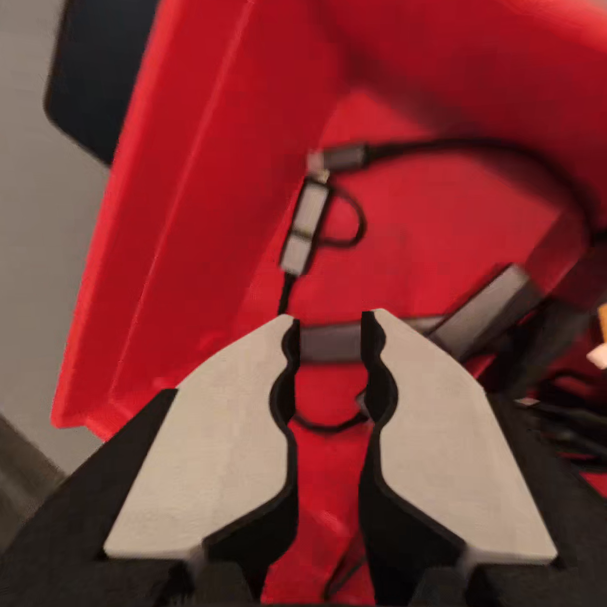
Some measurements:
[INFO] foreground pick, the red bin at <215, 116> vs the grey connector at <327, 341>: the red bin
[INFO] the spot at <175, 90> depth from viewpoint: 0.15m
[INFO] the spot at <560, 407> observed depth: 0.17m
